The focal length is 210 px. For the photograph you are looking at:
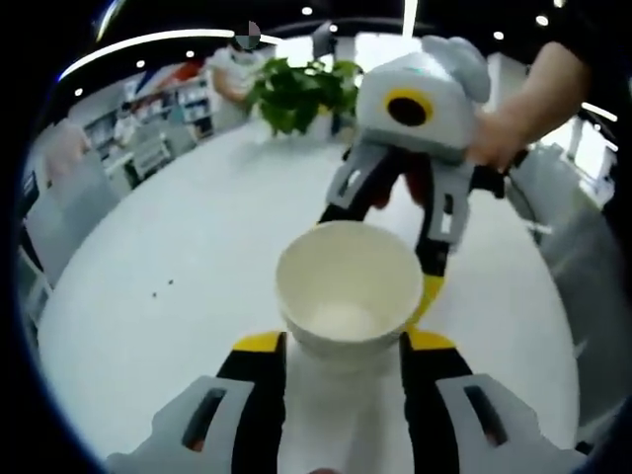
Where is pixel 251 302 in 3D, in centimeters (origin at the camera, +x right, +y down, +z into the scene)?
(-9.4, 6.6, 21.2)

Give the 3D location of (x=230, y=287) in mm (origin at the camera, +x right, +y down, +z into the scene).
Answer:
(-127, 54, 225)

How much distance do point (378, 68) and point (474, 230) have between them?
31.6cm

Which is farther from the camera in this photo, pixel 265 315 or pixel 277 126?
pixel 277 126

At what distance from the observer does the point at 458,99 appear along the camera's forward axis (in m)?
0.08

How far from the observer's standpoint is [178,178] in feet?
1.65

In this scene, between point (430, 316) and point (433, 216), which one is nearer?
point (433, 216)

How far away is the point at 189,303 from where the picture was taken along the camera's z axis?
203 mm

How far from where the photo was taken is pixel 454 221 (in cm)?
12.2

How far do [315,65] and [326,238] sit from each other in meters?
0.59

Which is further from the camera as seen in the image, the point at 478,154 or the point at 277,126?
the point at 277,126

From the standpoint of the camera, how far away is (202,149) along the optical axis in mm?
729

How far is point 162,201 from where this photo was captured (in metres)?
0.40

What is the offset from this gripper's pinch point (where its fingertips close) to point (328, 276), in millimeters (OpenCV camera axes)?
(-3, -29, 8)

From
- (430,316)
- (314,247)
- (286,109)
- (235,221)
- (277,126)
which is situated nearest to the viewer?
(314,247)

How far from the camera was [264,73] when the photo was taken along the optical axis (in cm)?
43.3

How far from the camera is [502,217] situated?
34.1 centimetres

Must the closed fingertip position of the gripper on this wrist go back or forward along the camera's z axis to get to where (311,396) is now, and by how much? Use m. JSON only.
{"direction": "forward", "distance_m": 0.019}

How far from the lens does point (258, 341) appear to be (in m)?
0.09

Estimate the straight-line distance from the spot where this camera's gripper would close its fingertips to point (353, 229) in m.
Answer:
0.06

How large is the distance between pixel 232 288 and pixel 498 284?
346 millimetres

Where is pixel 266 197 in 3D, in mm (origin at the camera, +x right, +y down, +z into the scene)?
(-132, -84, 374)

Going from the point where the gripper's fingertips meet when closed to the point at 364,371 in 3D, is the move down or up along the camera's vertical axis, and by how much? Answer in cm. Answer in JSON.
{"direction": "down", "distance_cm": 6.4}

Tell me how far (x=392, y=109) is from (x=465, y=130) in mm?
45

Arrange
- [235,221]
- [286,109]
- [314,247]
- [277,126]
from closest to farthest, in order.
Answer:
[314,247]
[235,221]
[286,109]
[277,126]

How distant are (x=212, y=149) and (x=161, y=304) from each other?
0.74m

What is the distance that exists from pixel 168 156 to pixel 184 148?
0.33 meters
